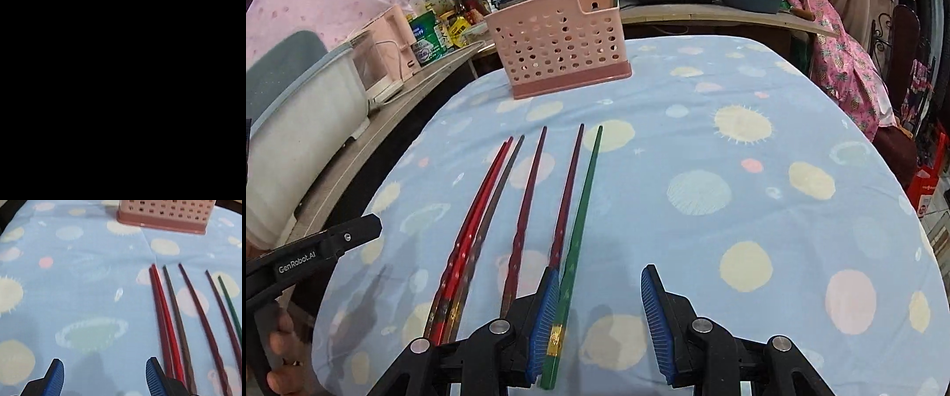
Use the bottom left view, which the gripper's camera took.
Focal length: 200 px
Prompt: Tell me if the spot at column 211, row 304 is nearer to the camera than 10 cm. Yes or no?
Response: no

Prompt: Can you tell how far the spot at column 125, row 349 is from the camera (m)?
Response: Maybe 0.194 m.

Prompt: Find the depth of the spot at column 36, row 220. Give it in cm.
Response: Around 33.5 cm.

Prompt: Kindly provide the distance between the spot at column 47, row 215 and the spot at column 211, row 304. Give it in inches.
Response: Roughly 12.7 in.

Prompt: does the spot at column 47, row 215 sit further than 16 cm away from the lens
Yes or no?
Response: yes

